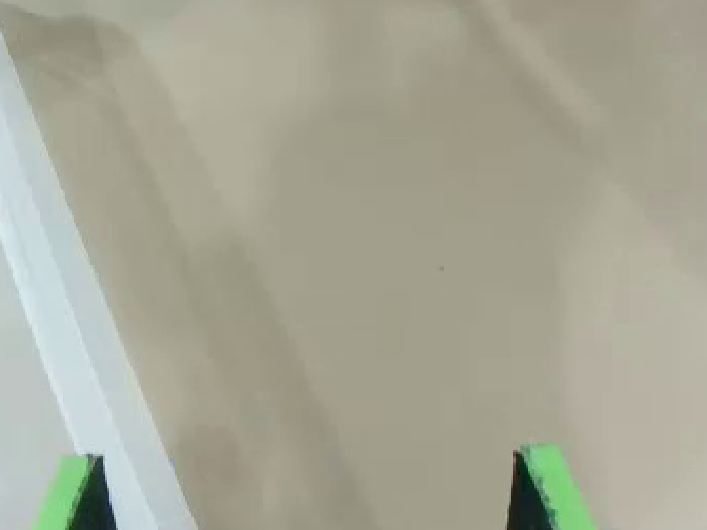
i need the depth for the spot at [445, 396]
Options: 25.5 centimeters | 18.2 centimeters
25.5 centimeters

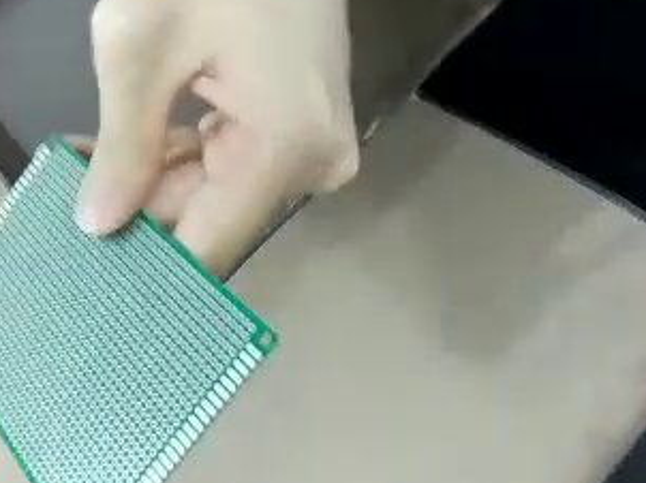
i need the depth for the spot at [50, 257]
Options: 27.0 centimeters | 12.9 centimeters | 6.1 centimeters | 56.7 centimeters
27.0 centimeters

